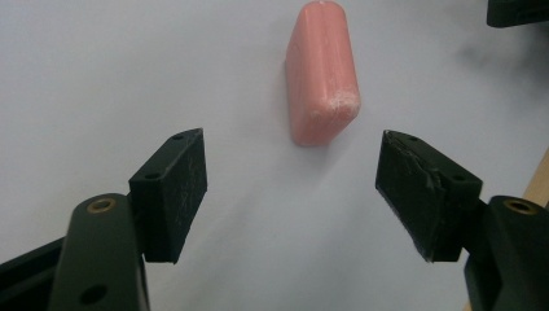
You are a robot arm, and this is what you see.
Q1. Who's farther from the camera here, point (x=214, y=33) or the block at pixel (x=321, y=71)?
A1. Point (x=214, y=33).

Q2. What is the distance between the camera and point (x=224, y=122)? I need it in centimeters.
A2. Roughly 18.9 centimeters.

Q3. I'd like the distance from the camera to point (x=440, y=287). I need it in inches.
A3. Roughly 7.0 inches.

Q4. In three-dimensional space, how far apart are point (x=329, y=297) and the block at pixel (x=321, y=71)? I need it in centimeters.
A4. Roughly 12.9 centimeters.

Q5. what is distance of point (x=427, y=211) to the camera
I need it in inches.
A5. Roughly 3.1 inches.

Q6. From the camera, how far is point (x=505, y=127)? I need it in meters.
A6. Roughly 0.227 meters.

